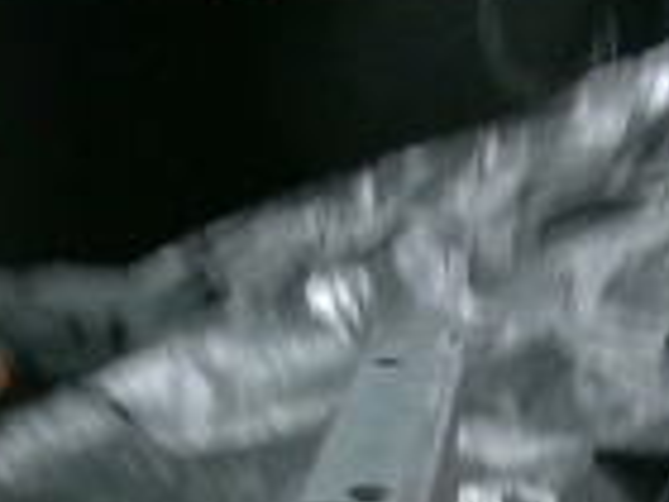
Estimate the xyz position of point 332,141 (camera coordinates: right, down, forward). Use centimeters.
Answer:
(0.4, -15.6, 154.5)

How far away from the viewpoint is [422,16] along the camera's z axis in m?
1.556

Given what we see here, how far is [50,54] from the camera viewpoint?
1.361 metres

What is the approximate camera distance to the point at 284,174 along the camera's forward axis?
1527 millimetres

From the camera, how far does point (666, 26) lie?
1.600 metres

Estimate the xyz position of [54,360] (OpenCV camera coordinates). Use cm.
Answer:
(-6.3, 2.6, 25.6)

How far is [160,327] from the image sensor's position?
0.252 meters

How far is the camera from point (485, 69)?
161.9 cm

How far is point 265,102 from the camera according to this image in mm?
1488

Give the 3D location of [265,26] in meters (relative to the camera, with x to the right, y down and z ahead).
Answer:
(-0.083, -0.297, 1.463)

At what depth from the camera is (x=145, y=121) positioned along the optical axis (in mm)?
1427

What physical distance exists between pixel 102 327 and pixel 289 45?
4.149ft

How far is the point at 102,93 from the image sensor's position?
1396 mm
